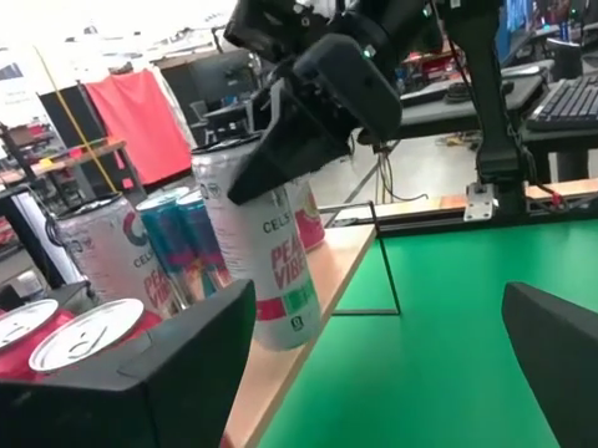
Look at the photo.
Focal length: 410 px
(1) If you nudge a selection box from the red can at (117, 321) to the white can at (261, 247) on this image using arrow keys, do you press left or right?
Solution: right
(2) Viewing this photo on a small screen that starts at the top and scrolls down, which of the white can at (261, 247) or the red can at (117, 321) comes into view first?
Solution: the white can
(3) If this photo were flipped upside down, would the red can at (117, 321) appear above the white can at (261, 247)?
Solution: yes
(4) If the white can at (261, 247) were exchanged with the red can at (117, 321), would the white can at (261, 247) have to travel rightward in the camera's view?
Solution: no
